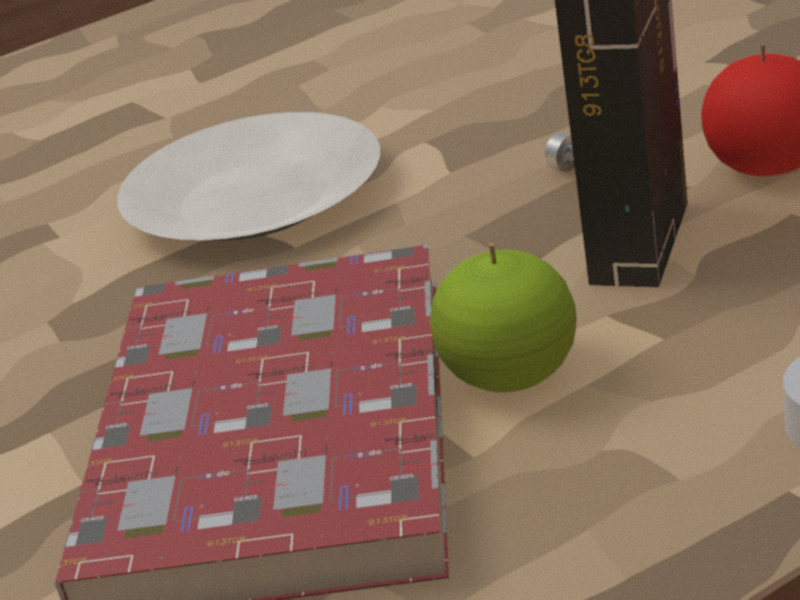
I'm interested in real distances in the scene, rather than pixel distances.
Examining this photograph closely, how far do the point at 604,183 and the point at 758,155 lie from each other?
123 millimetres

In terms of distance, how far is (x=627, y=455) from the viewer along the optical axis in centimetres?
69.1

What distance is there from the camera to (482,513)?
673 mm

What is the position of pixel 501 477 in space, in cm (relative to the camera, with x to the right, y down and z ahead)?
(4.6, 8.0, 69.2)

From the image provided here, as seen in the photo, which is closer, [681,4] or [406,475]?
[406,475]

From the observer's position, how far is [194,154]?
1.01 m

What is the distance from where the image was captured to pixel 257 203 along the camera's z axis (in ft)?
3.13

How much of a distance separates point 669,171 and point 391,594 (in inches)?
11.85

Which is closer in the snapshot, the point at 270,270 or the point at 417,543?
the point at 417,543

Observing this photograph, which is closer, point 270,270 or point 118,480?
point 118,480

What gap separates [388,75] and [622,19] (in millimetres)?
393

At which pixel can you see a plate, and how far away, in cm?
[249,176], 99.0 cm

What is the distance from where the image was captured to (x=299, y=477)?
67.4 centimetres

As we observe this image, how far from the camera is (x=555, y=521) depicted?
2.167 feet

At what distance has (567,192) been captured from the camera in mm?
909

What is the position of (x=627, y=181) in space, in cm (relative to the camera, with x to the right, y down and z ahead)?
(11.5, -6.0, 77.5)

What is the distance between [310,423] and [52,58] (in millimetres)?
643

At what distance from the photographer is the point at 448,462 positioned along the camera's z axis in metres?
0.71
